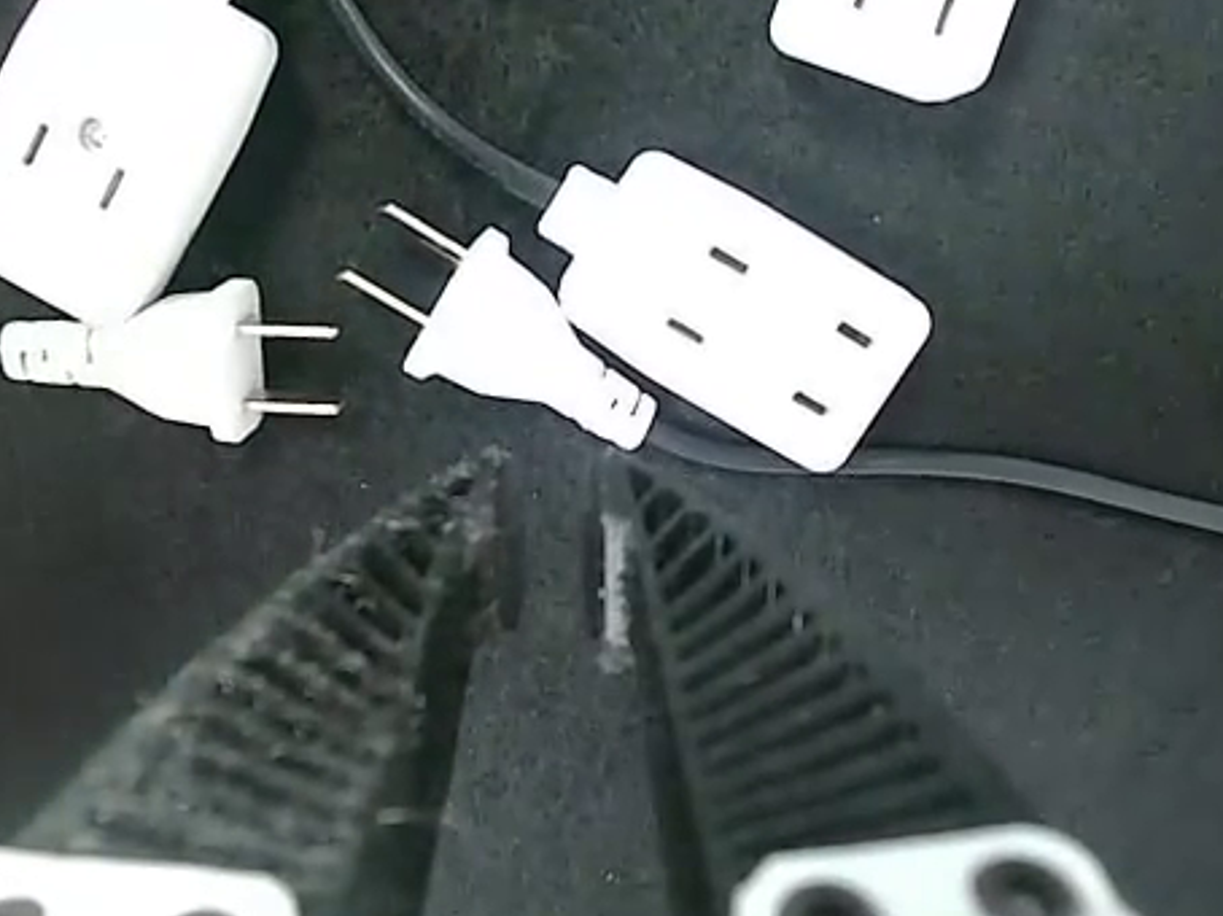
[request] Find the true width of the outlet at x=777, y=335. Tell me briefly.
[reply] The outlet at x=777, y=335: about 3.0 cm.
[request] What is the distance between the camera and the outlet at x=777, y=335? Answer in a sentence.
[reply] I'd say 17.6 cm.
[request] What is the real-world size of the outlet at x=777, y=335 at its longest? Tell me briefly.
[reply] Roughly 5.6 cm at its longest.
